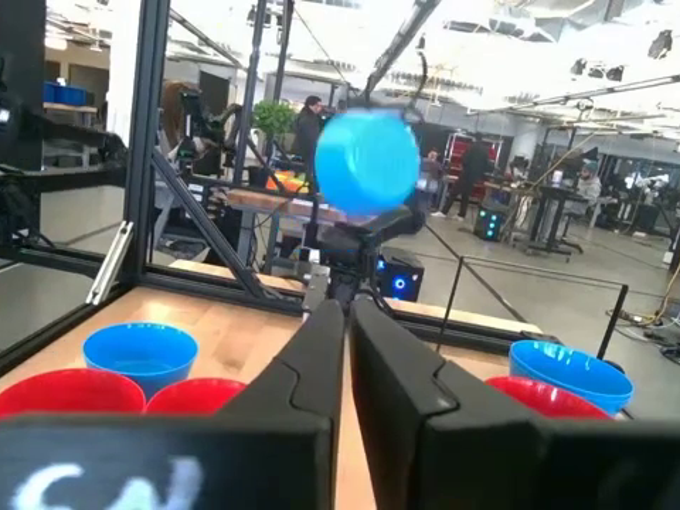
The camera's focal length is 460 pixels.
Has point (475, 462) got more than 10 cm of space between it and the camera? No.
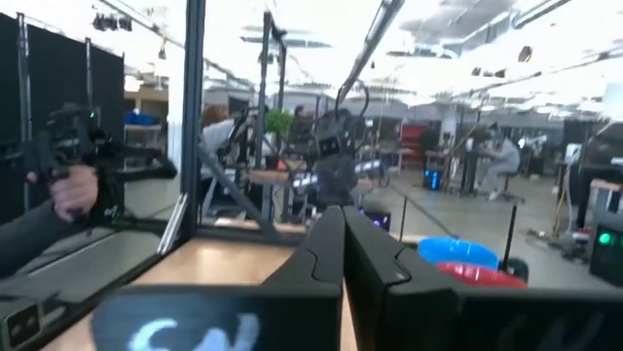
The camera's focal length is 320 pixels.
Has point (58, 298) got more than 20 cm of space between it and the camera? Yes.
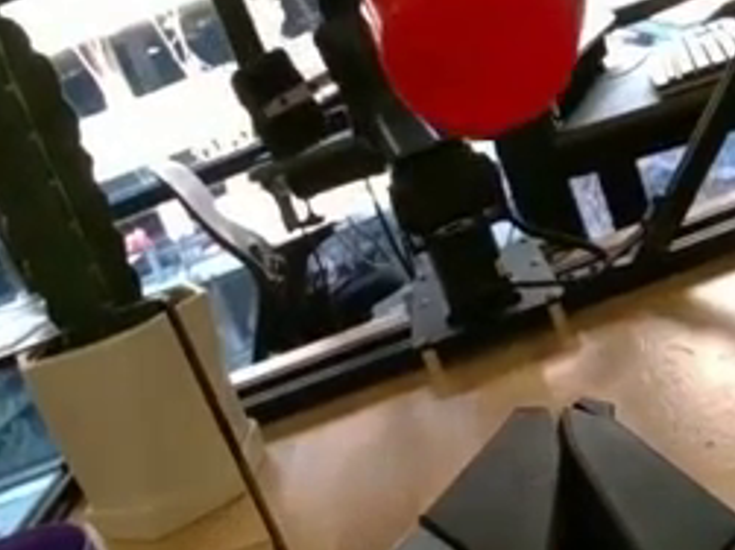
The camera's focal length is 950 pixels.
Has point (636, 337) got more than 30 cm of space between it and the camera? Yes.
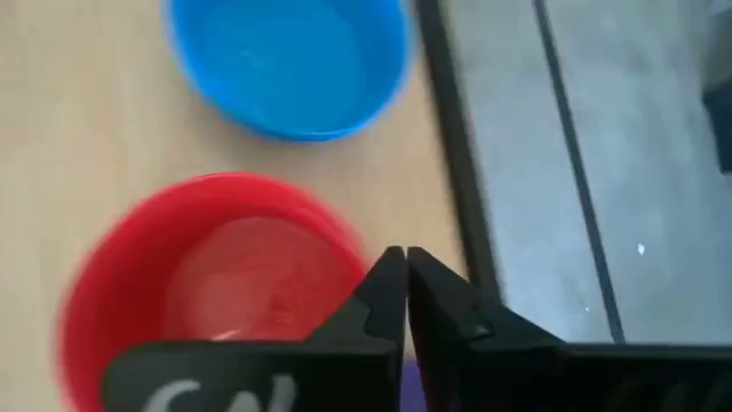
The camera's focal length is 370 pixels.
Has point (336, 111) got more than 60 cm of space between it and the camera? No.
